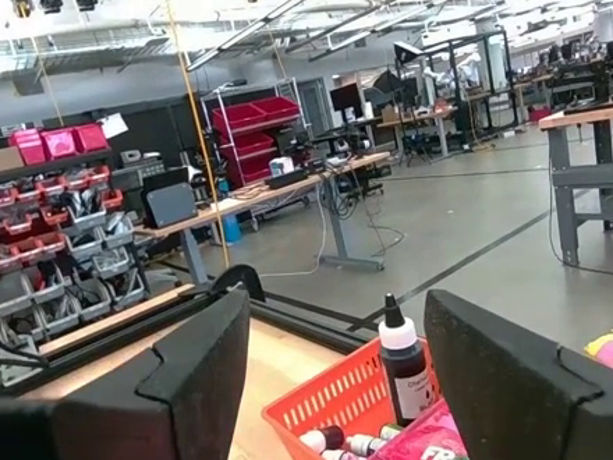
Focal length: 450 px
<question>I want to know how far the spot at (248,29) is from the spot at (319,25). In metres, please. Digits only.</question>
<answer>0.89</answer>
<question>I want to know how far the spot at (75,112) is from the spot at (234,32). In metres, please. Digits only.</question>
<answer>2.00</answer>
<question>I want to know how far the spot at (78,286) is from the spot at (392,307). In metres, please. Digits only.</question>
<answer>2.14</answer>
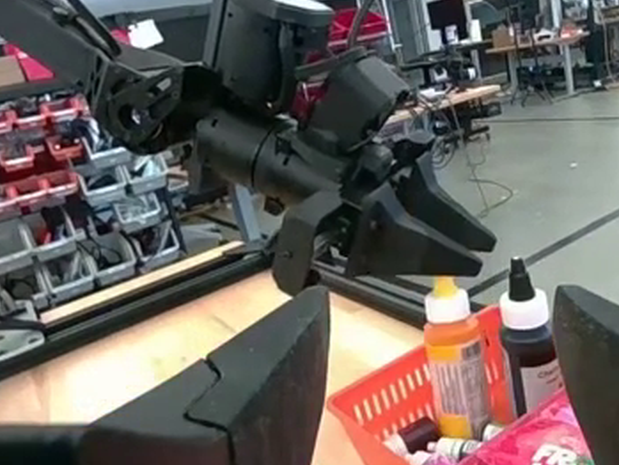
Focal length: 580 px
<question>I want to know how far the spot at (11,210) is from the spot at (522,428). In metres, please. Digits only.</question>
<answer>2.22</answer>
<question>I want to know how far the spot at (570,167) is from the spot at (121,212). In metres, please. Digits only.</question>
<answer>2.99</answer>
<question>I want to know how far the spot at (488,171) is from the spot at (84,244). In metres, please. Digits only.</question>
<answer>2.99</answer>
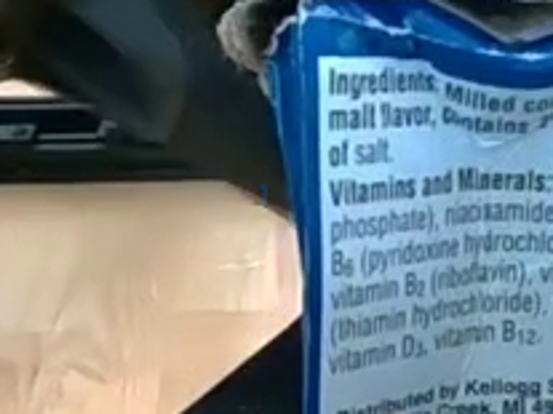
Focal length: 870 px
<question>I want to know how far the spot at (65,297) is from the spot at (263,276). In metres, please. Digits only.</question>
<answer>0.09</answer>
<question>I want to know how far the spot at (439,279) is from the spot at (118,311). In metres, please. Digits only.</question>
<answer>0.32</answer>
